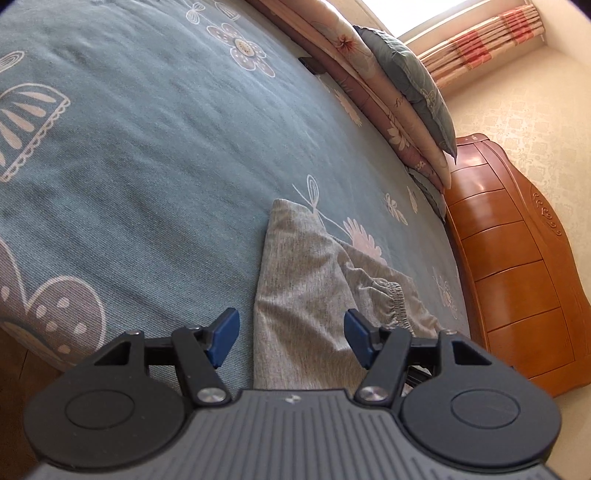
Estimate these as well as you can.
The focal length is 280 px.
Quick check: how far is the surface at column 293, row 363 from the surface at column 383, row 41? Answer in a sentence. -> It comes to 111.7 cm.
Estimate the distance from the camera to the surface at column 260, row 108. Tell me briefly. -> Maybe 37.7 cm.
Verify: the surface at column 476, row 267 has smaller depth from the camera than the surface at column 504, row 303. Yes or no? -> no
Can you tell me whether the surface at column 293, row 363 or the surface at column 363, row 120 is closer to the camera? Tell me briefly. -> Closer: the surface at column 293, row 363
